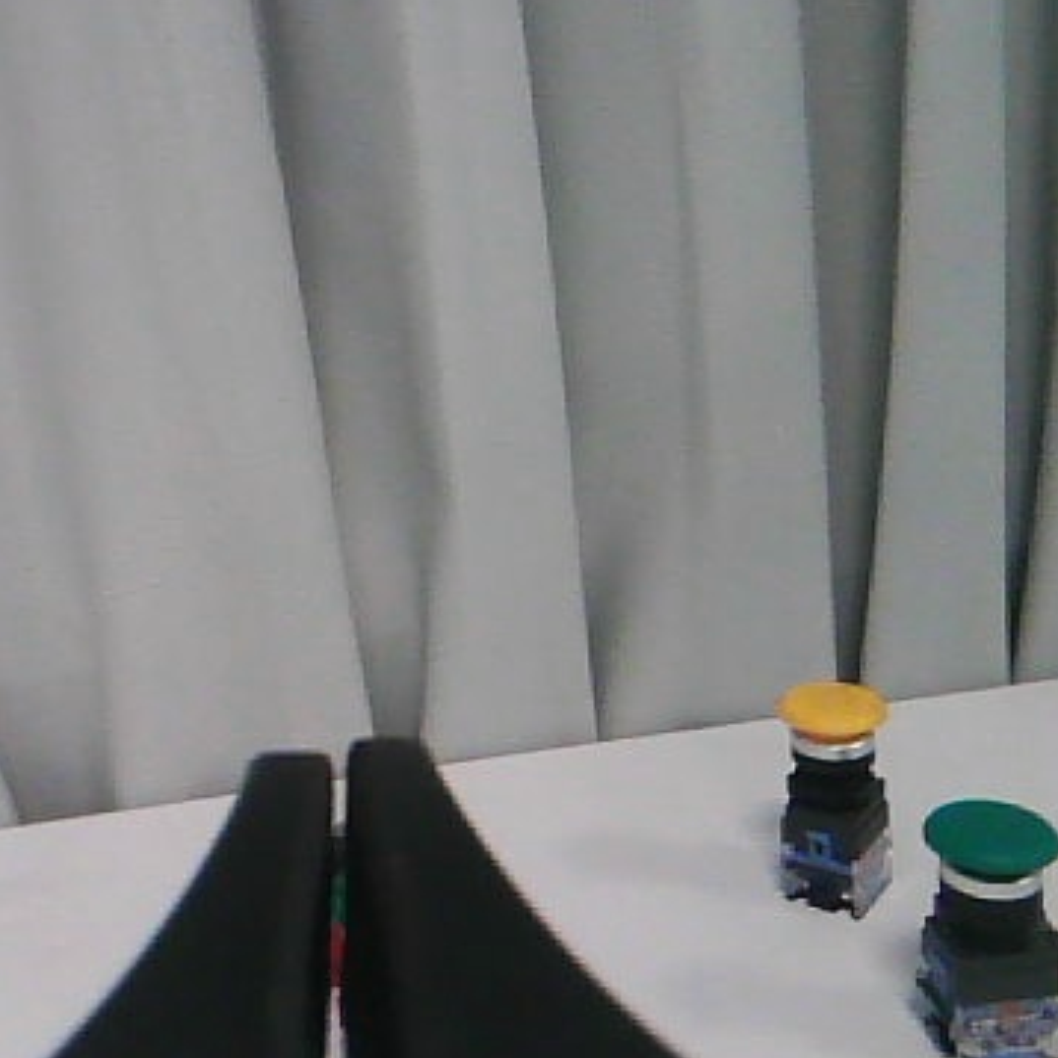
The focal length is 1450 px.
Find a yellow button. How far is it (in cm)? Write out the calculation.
Pixel: (834, 713)
Endpoints: (778, 713), (885, 713)
Apparent size = 885 − 778 = 107 px
Actual size ≈ 3.6 cm
Depth = focal length × actual size ÷ apparent size = 1450 × 3.6 ÷ 107 = 48.8 cm
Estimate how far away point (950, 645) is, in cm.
69.6
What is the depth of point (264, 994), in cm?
7.9
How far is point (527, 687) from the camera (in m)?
0.68
